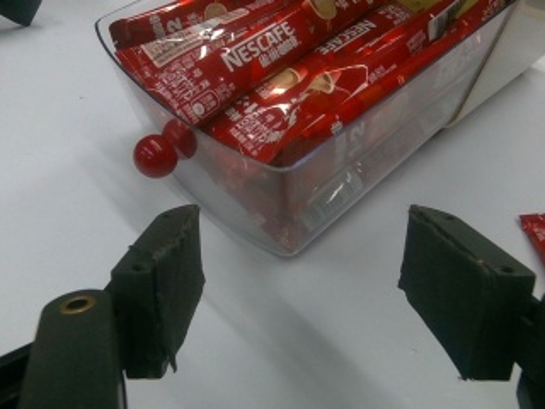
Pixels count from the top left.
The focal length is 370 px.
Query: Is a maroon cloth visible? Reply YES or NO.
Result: NO
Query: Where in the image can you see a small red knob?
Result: (154, 155)
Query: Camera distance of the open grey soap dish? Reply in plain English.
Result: I don't see any open grey soap dish in this image.
